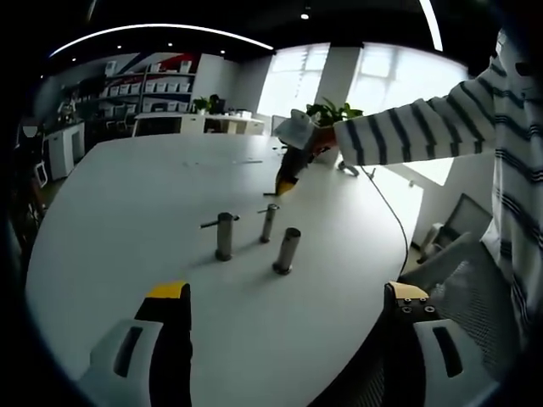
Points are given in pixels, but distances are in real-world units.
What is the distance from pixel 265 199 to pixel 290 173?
82mm

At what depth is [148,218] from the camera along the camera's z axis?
0.804 ft

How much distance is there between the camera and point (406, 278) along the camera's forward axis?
0.25 metres

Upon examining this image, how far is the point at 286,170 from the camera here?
0.42 m

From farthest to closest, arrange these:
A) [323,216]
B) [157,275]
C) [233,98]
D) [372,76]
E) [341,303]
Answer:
[233,98] → [372,76] → [323,216] → [341,303] → [157,275]

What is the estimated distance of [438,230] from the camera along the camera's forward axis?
0.92 metres

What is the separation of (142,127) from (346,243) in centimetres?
518.8

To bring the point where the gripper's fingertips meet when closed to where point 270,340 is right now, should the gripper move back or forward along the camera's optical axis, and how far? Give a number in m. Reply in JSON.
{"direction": "forward", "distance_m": 0.031}

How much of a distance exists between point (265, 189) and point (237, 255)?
0.799ft

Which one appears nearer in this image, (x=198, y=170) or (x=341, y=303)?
(x=341, y=303)

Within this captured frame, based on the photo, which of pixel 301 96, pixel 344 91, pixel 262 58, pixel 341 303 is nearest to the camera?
pixel 341 303

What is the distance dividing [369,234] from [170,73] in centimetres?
550.5

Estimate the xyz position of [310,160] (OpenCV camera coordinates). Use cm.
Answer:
(5.7, -10.2, 37.9)

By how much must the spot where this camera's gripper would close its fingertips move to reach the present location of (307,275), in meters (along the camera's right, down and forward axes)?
(0.030, 0.038, 0.124)

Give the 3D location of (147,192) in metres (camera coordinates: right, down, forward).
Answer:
(-0.294, -0.032, 0.304)

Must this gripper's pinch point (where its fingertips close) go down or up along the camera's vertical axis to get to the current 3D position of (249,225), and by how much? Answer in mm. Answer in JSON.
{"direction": "up", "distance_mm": 26}

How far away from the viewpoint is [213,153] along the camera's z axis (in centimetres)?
63.8

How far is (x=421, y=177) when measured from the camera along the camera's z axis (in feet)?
5.90

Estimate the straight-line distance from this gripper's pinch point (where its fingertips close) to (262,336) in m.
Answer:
0.08

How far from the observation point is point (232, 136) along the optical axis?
1032 mm

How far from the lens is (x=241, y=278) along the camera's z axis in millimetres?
209

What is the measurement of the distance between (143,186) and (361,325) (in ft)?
1.58

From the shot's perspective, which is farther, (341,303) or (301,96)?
(301,96)

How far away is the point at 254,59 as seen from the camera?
3.77 m

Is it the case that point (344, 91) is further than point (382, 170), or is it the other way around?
point (344, 91)

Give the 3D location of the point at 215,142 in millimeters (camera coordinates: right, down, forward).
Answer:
(-341, -329, 815)

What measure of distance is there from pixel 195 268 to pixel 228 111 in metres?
3.96
